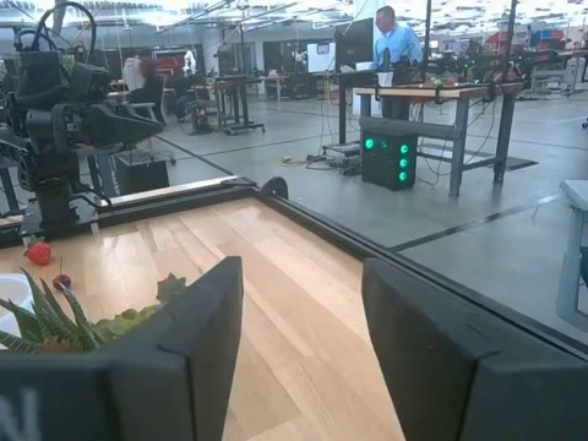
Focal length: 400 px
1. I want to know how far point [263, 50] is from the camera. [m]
about 5.296 m
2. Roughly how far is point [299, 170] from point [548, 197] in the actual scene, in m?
about 2.493 m
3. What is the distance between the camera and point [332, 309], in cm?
about 43.3 cm
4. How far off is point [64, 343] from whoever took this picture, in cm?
about 22.7 cm
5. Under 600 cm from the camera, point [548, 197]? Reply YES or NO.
YES
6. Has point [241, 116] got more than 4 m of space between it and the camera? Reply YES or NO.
YES
